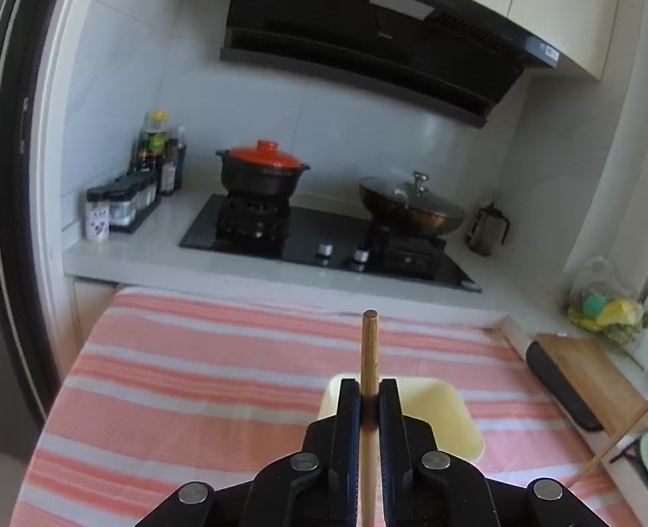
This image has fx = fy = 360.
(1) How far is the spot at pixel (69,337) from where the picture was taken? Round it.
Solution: The depth is 26 inches.
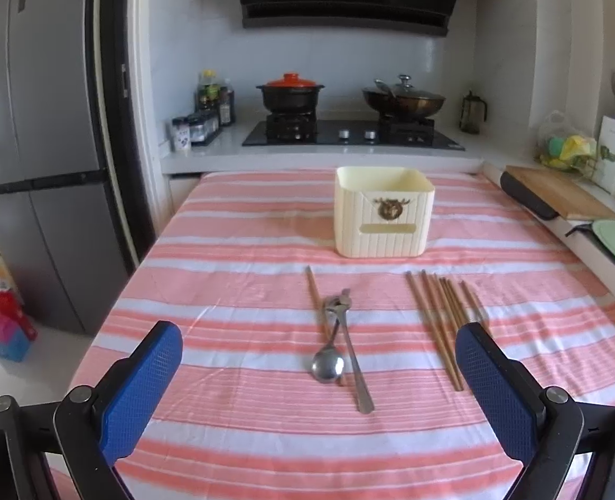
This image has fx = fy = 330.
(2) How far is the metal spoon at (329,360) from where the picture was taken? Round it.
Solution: The depth is 14 inches.
